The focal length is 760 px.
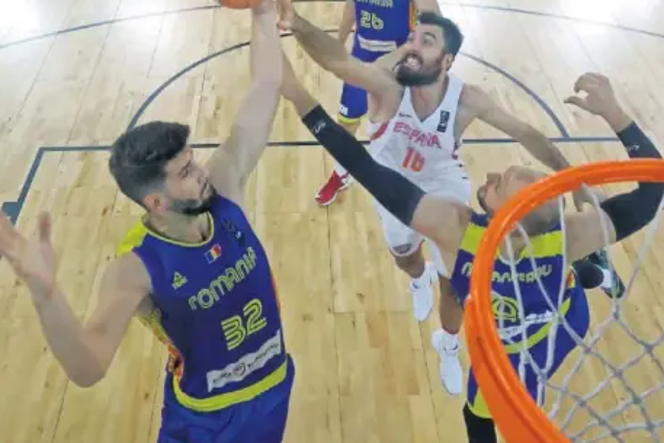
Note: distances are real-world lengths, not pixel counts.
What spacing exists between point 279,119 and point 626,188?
270cm

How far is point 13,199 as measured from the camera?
5.24 metres

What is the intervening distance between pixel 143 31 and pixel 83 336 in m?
5.73

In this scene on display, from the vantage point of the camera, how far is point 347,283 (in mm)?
4656

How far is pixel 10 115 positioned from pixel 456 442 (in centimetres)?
437

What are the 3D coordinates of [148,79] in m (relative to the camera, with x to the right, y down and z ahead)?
(-1.56, -1.22, 6.54)

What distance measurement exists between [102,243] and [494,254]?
3.34 meters

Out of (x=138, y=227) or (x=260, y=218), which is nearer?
(x=138, y=227)

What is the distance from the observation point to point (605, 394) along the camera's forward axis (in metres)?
3.87

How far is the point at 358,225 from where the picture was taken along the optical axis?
5092 mm

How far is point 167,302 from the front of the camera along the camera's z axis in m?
2.47

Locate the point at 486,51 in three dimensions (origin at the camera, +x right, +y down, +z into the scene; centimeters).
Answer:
(144, -159, 694)

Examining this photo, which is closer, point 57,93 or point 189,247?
point 189,247

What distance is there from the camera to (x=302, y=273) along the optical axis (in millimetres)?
4715

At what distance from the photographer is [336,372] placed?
162 inches

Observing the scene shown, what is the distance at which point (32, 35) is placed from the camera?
7240mm

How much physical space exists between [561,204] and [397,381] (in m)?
1.73

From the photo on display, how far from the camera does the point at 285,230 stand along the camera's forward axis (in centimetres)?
503

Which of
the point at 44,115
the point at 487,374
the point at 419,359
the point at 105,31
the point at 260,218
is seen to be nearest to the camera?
the point at 487,374

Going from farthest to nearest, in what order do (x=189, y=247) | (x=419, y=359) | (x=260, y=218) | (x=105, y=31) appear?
(x=105, y=31) → (x=260, y=218) → (x=419, y=359) → (x=189, y=247)

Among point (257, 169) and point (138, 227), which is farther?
point (257, 169)

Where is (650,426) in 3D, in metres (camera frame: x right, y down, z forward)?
(1.21, 0.78, 2.84)

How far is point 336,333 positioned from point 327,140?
1.69 m
